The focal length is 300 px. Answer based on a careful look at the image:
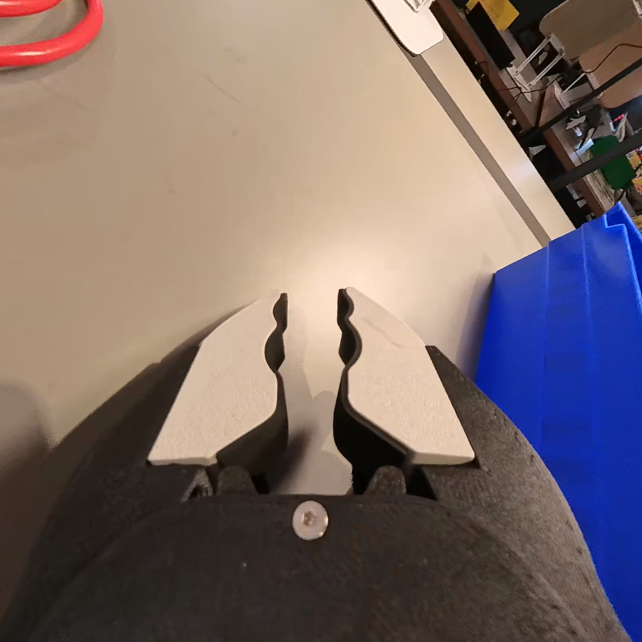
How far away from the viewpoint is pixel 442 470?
0.206ft

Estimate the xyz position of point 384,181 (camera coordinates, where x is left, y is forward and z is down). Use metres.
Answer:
(-0.053, 0.250, -0.118)

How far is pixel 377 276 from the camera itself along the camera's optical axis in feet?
0.695

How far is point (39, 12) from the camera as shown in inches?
4.70

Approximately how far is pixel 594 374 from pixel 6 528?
25.9cm

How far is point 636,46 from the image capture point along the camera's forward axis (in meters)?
1.265

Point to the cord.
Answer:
(32, 7)

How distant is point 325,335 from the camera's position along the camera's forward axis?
0.567 feet

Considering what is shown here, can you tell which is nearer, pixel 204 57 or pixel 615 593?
pixel 615 593

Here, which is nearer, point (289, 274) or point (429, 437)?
point (429, 437)

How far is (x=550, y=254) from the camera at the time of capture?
26.2cm

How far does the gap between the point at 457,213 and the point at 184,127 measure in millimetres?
261

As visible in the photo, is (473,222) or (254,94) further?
(473,222)

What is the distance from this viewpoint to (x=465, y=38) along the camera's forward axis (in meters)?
1.175

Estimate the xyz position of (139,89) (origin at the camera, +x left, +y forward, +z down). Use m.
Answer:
(0.093, 0.149, -0.119)

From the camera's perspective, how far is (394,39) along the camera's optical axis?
34.0 cm

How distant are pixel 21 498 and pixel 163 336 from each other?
64 millimetres

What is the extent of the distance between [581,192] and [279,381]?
1854 mm
